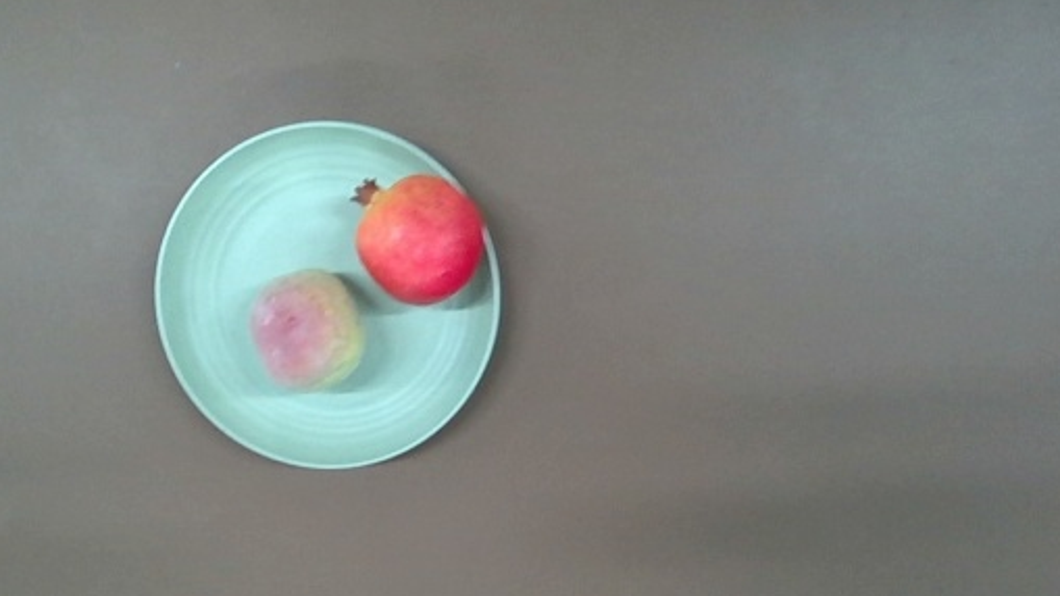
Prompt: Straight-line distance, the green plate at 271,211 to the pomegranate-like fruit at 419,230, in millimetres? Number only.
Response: 127

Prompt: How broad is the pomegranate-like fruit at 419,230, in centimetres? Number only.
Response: 7.6

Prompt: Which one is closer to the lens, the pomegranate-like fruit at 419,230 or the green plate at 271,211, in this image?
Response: pomegranate-like fruit

